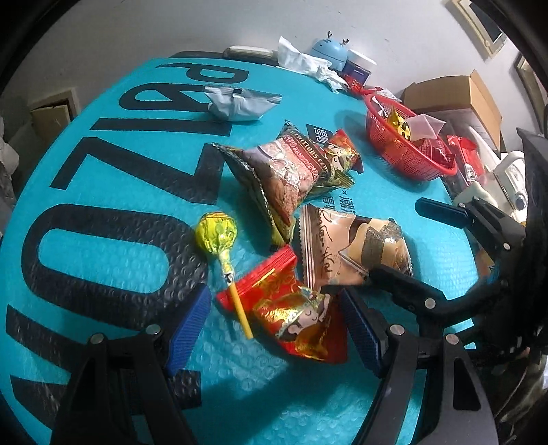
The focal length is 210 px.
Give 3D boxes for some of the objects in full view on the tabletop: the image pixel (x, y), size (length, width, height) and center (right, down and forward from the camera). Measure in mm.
1. brown snack bag: [278, 174], [72, 59, 51], [3, -28, 145] mm

